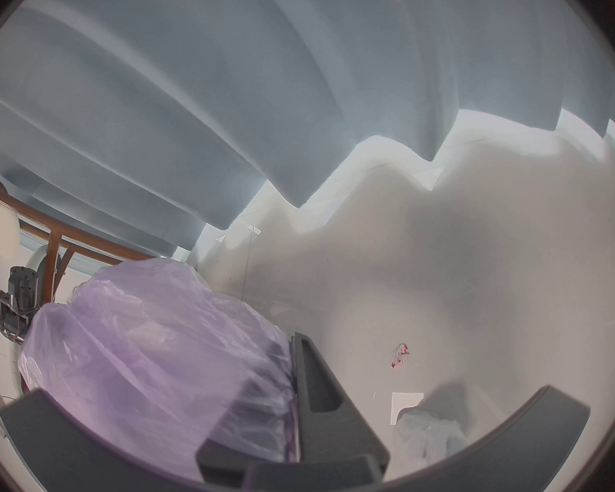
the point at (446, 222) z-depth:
20.5 centimetres.
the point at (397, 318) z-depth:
20.0 centimetres.
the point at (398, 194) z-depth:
25.7 centimetres.
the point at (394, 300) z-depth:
21.0 centimetres.
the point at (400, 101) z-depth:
17.3 centimetres.
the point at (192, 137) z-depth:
24.3 centimetres.
